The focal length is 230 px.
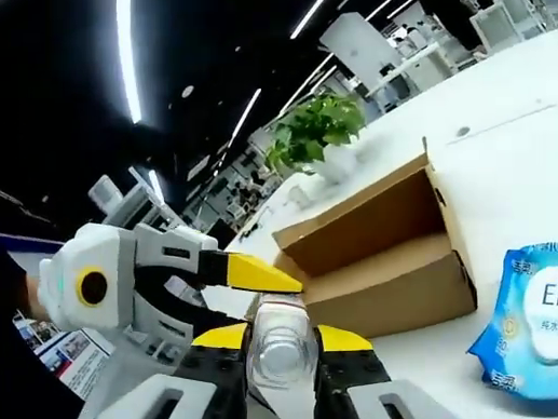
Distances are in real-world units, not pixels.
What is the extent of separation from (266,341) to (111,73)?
260.2 cm

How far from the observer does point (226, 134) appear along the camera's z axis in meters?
4.880

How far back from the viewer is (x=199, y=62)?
8.285 feet

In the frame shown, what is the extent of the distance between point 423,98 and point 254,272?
98.7 centimetres

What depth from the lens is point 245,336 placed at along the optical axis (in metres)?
0.087

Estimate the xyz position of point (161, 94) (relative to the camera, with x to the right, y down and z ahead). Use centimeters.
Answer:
(-155.7, -154.8, 247.7)

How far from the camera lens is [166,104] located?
275.4 cm

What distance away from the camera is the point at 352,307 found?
0.637ft

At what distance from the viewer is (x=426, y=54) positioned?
1922 millimetres

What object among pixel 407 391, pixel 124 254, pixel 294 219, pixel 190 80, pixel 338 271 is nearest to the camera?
pixel 407 391

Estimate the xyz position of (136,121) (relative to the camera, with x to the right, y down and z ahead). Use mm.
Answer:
(-1755, -1110, 2283)

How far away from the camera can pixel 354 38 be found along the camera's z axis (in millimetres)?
4034

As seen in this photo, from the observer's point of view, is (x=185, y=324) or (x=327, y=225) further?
(x=327, y=225)

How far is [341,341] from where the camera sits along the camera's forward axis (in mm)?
79

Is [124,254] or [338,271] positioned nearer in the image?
[124,254]

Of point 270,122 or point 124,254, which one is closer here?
point 124,254

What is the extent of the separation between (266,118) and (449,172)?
5334 mm

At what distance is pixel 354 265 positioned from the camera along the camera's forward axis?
36.1cm

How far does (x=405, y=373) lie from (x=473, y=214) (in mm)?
212

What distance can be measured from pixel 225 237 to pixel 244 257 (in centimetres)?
283.3

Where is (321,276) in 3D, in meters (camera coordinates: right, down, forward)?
(0.079, 0.126, 0.409)

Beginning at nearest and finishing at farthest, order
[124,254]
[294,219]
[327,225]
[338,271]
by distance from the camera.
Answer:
1. [124,254]
2. [327,225]
3. [338,271]
4. [294,219]

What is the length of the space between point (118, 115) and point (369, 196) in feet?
9.527
